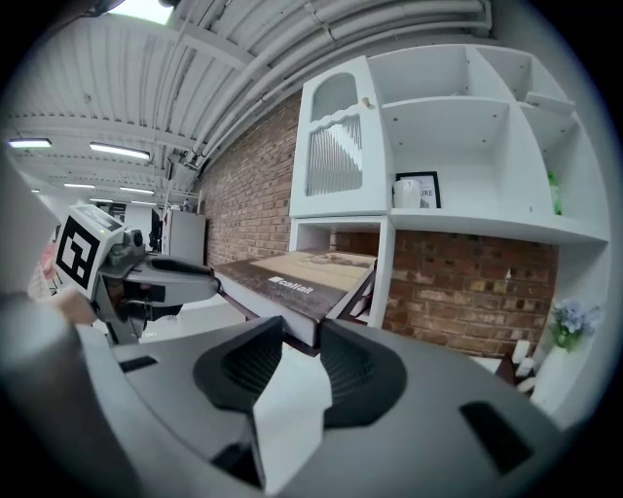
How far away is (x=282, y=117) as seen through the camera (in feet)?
3.295

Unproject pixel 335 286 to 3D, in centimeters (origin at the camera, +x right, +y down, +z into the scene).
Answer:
(2.9, 3.5, 13.6)

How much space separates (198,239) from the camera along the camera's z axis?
1.867 meters

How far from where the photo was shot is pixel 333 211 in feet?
1.216

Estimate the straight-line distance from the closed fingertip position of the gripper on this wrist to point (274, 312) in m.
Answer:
0.020

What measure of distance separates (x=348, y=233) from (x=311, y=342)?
62.1 centimetres

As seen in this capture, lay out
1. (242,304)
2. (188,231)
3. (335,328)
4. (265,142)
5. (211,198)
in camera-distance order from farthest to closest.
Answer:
1. (211,198)
2. (188,231)
3. (265,142)
4. (242,304)
5. (335,328)

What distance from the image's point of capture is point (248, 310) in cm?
13.0

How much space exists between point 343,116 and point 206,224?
244.4 cm

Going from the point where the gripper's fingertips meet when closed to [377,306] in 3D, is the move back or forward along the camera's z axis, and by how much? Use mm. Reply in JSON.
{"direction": "forward", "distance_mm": 204}

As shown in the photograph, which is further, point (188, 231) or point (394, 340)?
point (188, 231)

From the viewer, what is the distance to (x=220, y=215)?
1708 millimetres

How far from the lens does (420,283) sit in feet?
1.567

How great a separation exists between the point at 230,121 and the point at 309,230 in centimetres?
172.0

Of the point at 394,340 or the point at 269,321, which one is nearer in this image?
the point at 394,340

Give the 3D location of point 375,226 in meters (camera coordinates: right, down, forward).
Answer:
(0.185, -0.061, 0.364)

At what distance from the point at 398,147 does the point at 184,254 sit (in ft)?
8.038

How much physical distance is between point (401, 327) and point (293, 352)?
44.9 centimetres

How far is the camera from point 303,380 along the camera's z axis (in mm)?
368

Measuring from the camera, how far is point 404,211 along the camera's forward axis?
27.9cm

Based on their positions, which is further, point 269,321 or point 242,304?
point 242,304

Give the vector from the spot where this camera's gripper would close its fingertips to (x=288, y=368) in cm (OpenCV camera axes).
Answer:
(-4.8, 34.8, 30.8)

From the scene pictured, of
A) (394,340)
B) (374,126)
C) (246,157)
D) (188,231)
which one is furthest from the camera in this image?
(188,231)

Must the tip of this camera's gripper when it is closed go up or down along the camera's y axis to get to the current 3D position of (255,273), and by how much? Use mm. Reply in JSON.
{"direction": "up", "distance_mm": 27}

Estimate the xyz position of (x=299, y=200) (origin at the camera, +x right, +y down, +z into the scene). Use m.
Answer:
(-0.018, -0.151, 0.447)

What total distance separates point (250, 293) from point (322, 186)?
1.204ft

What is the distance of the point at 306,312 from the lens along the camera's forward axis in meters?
0.103
